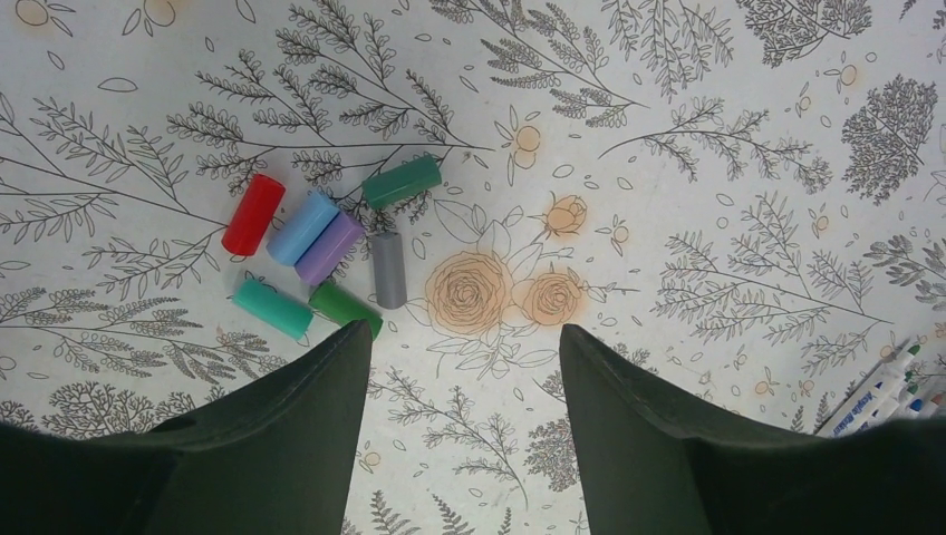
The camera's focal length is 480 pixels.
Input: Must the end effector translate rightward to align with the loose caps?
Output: no
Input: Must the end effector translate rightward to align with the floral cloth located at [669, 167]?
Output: yes
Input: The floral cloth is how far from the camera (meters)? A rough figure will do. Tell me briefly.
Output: Around 0.22 m.
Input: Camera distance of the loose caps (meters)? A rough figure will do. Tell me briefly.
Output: Around 0.19 m.
